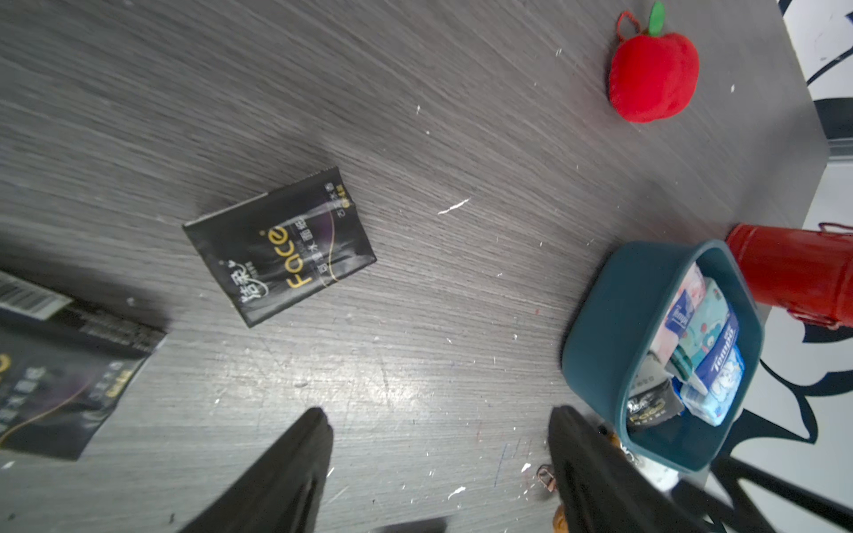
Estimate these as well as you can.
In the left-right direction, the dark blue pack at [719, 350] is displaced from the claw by 26.3 centimetres right.
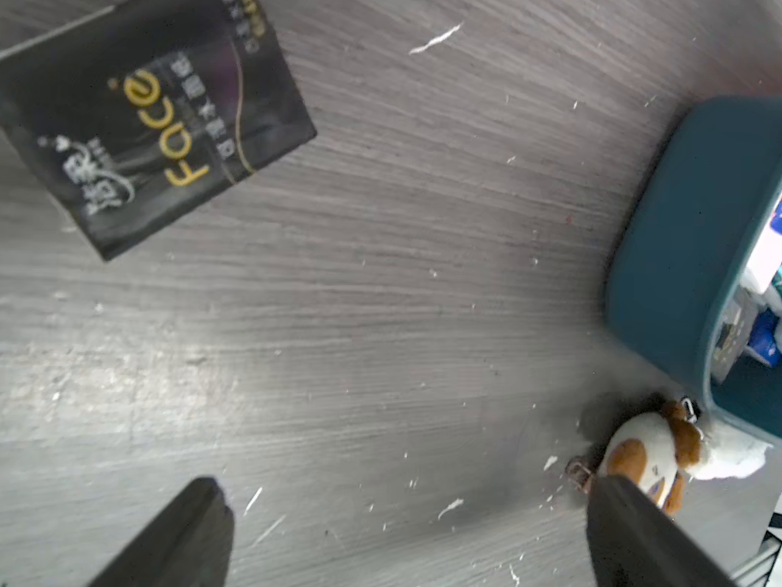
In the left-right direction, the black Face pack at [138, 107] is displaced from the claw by 5.8 centimetres left.
